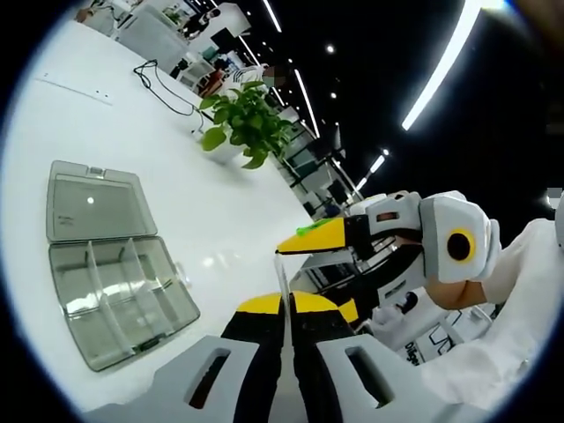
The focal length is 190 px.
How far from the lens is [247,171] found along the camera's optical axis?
2.923 ft

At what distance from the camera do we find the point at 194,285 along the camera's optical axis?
0.821 feet

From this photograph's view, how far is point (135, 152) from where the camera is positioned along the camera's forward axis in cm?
27.3

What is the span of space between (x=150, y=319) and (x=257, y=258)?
1.186 feet

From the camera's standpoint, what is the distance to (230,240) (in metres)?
0.422

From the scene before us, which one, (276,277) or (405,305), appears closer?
(276,277)

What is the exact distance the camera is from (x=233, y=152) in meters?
0.630

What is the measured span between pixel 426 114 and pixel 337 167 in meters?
3.492

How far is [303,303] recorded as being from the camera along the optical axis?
0.283 ft

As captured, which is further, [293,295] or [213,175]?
[213,175]

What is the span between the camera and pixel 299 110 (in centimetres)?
529.6

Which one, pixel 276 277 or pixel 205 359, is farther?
pixel 276 277

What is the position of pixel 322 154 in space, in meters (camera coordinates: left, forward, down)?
(-0.424, 2.085, -0.654)

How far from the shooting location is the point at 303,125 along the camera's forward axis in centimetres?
530.1

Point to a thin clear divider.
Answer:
(282, 276)

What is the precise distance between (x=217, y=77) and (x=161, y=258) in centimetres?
436.4

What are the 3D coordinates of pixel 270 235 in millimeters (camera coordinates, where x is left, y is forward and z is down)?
(53, 656, 90)

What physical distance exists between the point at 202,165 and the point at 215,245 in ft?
0.925
